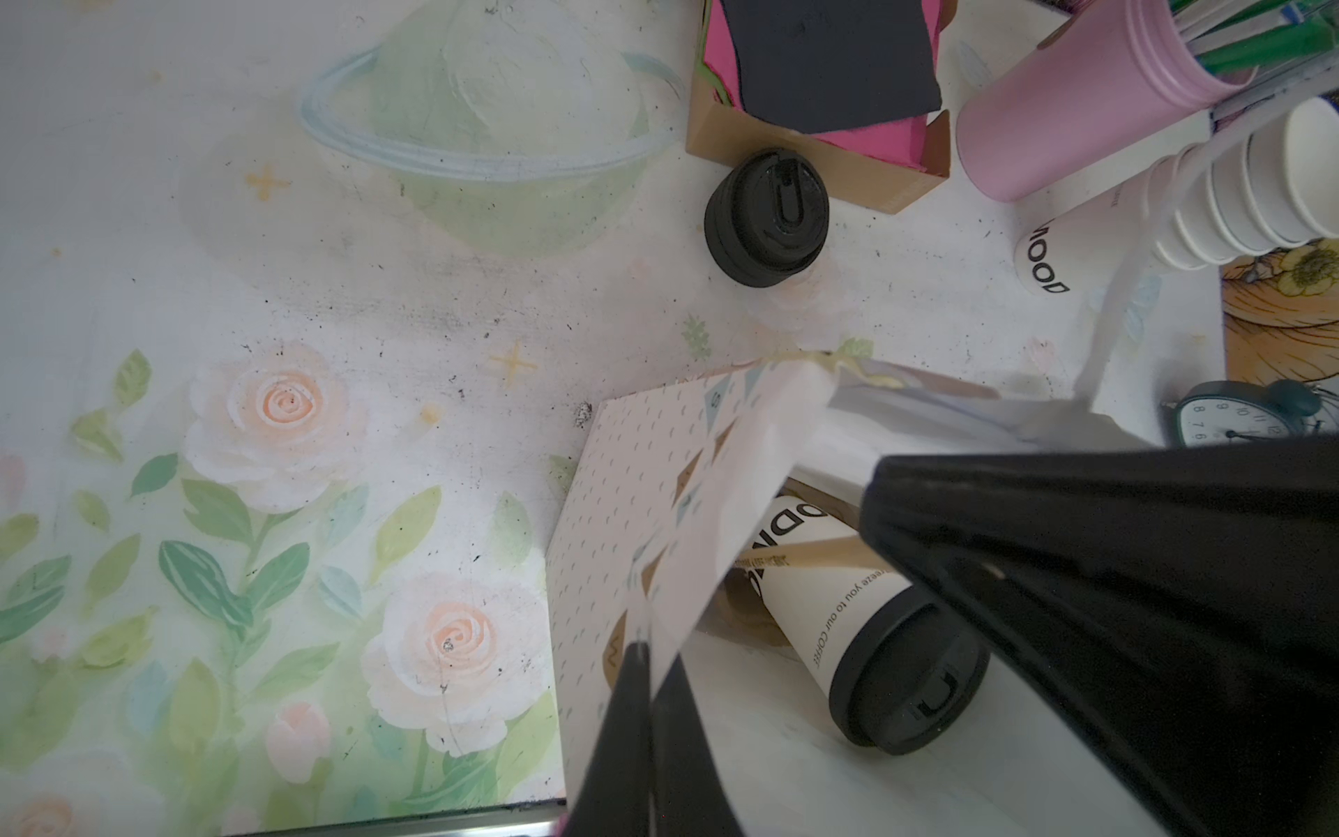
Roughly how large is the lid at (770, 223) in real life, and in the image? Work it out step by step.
Actual size ≈ 8.5 cm
Edges: (734, 169), (801, 269)
Size in pixels = √((801 - 734)² + (269 - 169)²) = 120 px
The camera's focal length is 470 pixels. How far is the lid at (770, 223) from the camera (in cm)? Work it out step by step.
Distance = focal length · actual size / size in pixels = 470 · 8.5 / 120 = 33.3 cm
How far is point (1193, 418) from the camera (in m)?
0.476
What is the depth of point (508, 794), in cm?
30.4
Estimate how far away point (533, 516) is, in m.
0.323
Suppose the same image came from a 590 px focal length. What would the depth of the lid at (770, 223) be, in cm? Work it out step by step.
Distance = focal length · actual size / size in pixels = 590 · 8.5 / 120 = 41.8 cm
